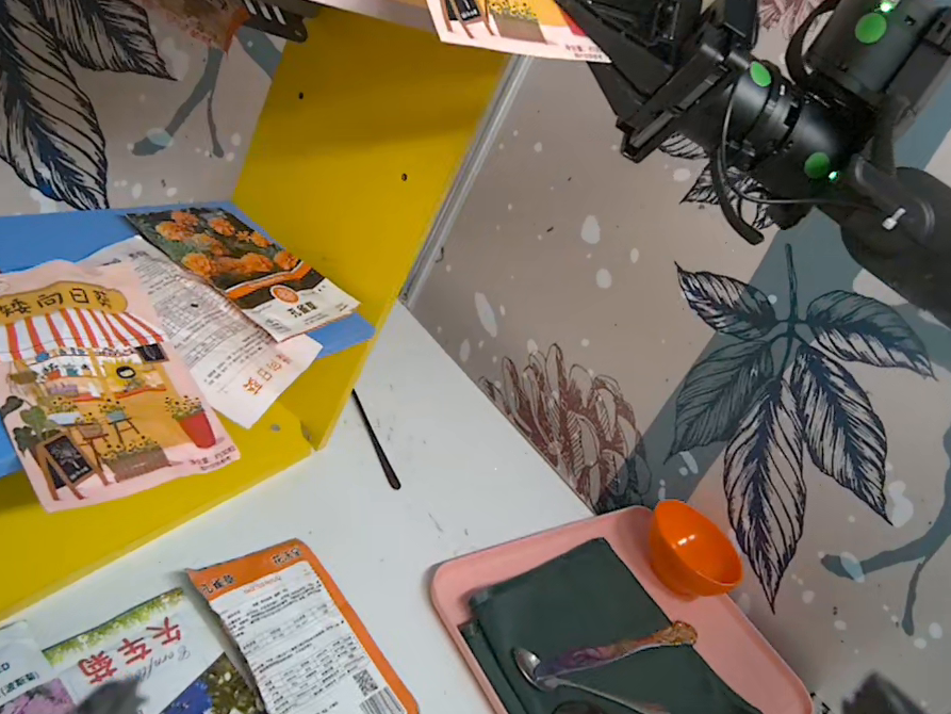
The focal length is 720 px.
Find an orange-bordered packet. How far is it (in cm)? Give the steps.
Pixel: (341, 703)
Endpoints: (257, 684), (364, 629)
Span in pixels = sqrt((364 - 257)^2 + (684 - 629)^2) = 120 px
Real span ≈ 8.8 cm
Depth = focal length * real span / span in pixels = 720 * 8.8 / 120 = 52.8 cm
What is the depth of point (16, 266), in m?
0.481
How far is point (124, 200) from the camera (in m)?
0.765
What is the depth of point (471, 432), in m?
0.863
